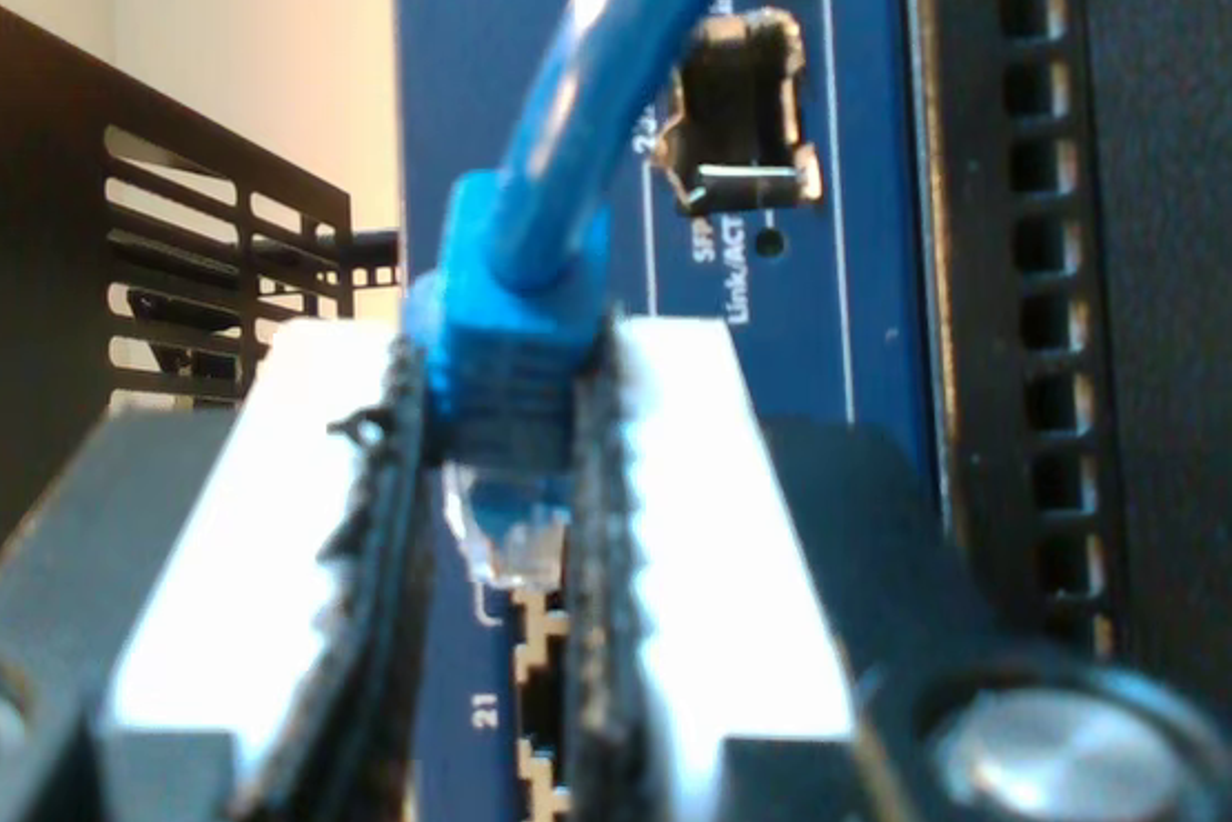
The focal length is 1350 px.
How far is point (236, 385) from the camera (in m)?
0.444
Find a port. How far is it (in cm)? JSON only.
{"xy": [731, 147], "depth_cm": 11.3}
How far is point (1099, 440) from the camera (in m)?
0.095
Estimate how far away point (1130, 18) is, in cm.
9.7
